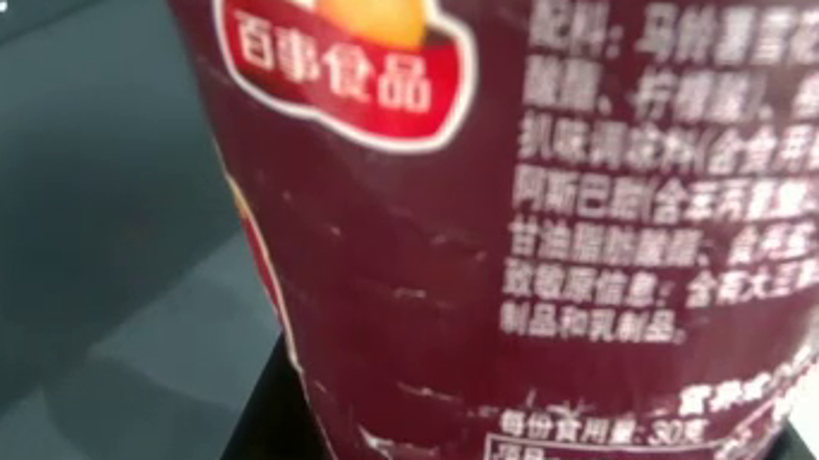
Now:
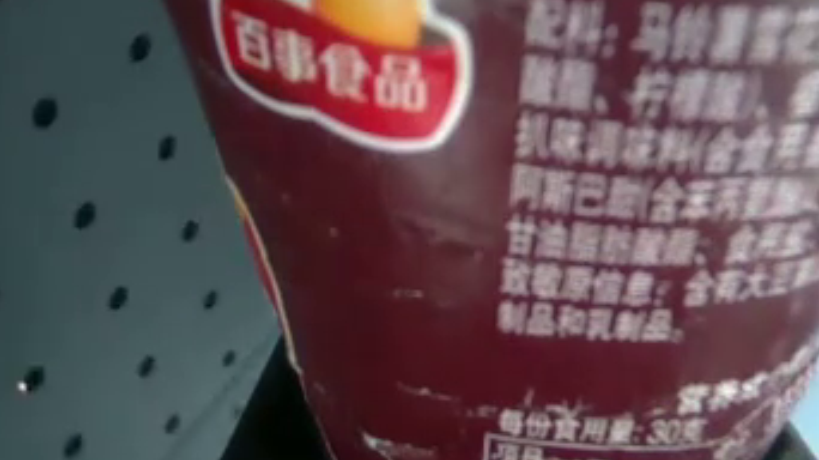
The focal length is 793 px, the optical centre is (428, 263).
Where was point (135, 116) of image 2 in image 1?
out of view
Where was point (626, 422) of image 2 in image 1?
on the gripper
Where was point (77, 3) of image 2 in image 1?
out of view
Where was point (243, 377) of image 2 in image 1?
out of view
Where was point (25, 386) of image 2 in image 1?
out of view
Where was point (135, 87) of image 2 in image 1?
out of view
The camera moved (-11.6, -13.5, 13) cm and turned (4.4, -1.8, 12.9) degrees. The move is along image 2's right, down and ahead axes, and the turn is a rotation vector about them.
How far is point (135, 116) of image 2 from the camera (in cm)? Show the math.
Same point in image 1: out of view, so can't triangulate
Depth ~ 16.4 cm
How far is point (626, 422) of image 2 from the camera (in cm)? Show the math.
Same point in image 1: it moves with the camera, so can't triangulate
Depth ~ 5.0 cm
